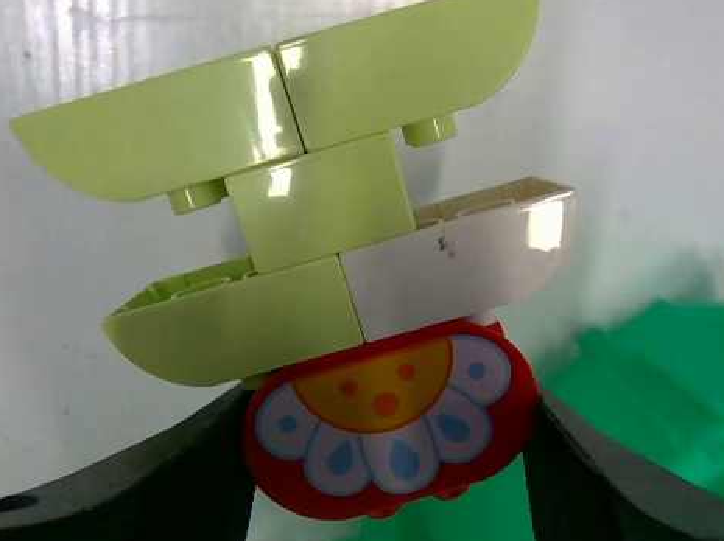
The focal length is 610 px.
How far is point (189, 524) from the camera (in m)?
0.10
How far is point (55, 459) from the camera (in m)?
0.21
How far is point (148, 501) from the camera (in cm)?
8.3
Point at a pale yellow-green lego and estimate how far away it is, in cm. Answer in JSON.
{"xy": [335, 199], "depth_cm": 10.9}
